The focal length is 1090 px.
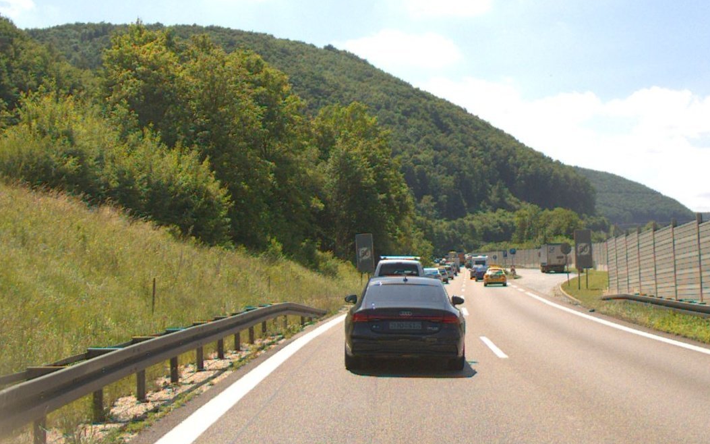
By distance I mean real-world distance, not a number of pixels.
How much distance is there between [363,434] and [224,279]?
104 feet

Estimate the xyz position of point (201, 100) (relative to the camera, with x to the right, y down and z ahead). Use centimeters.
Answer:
(-954, -718, 6845)

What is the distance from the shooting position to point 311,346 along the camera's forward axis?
21707 mm

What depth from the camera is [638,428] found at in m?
10.8

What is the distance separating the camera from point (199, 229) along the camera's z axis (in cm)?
5673

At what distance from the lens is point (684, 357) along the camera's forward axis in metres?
19.6

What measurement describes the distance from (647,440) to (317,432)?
3.09 m

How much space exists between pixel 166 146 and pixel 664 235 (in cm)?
3363

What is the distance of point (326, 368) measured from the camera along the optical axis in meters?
17.1

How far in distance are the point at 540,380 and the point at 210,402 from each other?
532 centimetres

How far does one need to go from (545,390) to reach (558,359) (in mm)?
5172

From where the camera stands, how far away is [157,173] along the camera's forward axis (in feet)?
183

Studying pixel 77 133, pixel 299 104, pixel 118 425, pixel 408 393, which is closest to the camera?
pixel 118 425

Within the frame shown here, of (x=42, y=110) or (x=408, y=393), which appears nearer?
(x=408, y=393)

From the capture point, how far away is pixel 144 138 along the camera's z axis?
68.1 metres

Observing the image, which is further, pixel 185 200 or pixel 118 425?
pixel 185 200

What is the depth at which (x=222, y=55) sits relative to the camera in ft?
216

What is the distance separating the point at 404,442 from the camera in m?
9.69

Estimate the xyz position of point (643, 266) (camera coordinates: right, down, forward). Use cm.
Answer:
(1197, 173, 4486)

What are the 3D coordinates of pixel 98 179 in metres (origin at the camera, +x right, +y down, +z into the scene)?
(-12.24, -1.94, 52.32)

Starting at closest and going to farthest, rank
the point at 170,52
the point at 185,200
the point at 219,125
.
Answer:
the point at 185,200
the point at 219,125
the point at 170,52

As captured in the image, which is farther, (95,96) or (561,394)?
(95,96)

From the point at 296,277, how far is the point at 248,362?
40.7 metres
